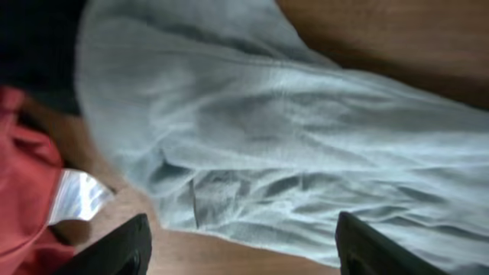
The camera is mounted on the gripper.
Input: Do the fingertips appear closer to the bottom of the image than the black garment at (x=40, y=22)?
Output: yes
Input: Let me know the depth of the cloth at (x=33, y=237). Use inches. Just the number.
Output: 5.6
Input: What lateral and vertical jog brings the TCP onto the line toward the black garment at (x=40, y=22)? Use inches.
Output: 3.4 left and 2.8 up
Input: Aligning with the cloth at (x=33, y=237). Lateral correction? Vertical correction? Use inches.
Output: 4.8 left and 1.7 down
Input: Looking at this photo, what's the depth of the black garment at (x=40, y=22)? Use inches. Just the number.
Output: 4.1
